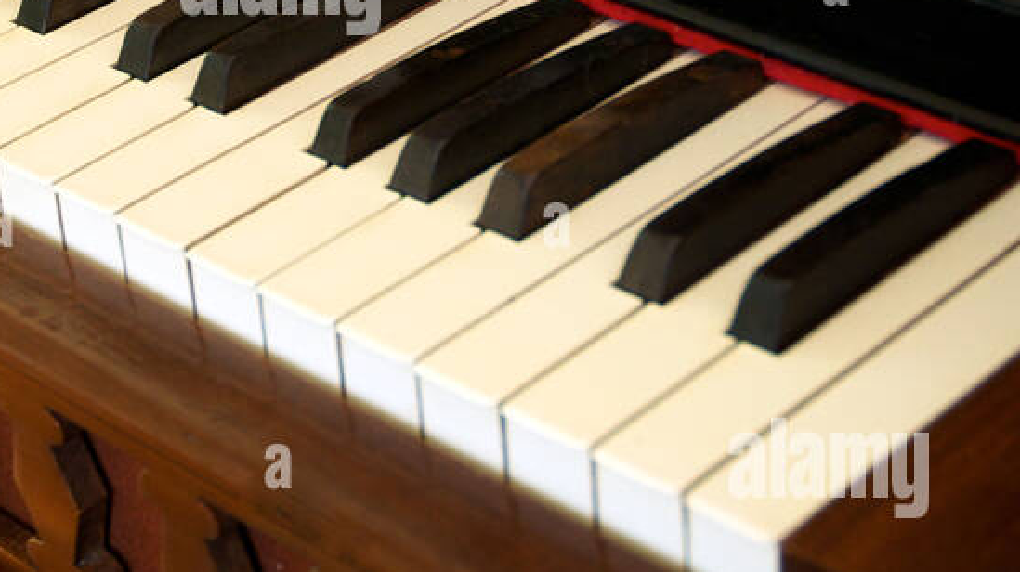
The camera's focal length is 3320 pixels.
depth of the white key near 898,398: 690 millimetres
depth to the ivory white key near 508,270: 744 millimetres
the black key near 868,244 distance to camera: 727 millimetres
